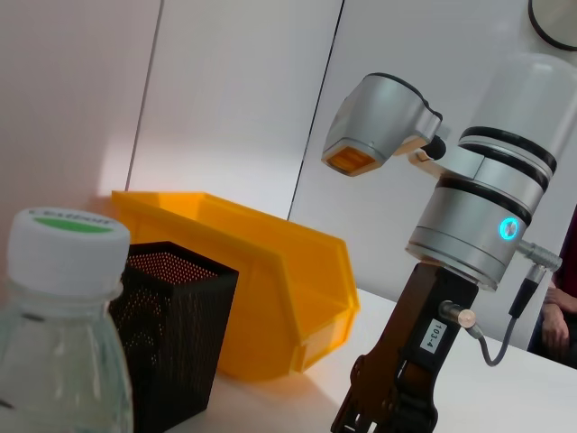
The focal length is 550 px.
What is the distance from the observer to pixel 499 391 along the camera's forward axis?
587 millimetres

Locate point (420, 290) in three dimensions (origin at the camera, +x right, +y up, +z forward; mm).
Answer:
(87, -45, 347)

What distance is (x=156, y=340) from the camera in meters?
0.338

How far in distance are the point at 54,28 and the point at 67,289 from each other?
1.107 feet

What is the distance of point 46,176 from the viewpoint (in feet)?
1.491

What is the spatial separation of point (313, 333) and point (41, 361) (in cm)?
31.3

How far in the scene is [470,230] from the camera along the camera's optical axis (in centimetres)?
33.6

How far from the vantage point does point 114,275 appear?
15.8 centimetres

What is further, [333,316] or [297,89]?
[297,89]

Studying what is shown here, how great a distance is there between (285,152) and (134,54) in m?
0.361

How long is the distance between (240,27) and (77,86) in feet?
0.788

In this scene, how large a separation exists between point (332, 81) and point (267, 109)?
177 mm

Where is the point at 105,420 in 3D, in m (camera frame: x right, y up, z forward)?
(-0.051, -0.058, 0.160)

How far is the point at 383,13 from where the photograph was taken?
83.6 centimetres

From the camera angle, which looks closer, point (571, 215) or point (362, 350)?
point (362, 350)

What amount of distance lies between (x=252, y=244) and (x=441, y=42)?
0.527 meters

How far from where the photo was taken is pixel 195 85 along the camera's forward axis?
59.0 centimetres

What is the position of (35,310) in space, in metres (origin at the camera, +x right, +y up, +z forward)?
(-0.066, -0.025, 0.149)

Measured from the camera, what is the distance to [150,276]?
0.338 meters

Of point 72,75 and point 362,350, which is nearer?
point 72,75

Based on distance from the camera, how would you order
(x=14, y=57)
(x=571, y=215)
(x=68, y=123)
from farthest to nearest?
(x=571, y=215) → (x=68, y=123) → (x=14, y=57)

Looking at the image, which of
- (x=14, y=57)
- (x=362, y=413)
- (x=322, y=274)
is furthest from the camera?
(x=322, y=274)

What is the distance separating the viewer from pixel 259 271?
0.436 m
